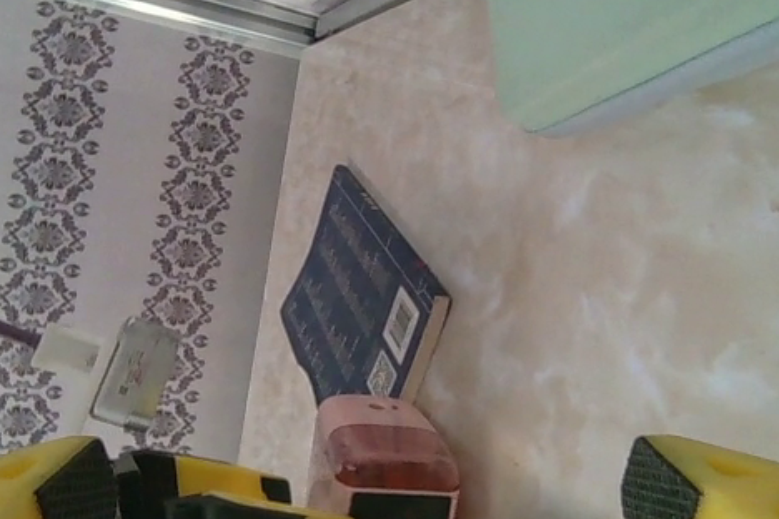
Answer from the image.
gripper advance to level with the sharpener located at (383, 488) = 129mm.
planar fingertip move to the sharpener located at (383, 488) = 7mm to the right and 147mm down.
